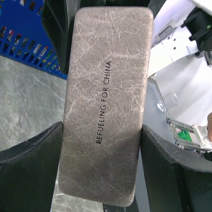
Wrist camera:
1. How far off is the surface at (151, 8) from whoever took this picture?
18.9 centimeters
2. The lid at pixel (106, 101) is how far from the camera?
13.4 centimeters
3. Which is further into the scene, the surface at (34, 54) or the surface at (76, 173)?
the surface at (34, 54)
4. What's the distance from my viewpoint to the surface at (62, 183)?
10.1 centimeters
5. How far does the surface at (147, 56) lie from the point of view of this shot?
12.8 centimeters
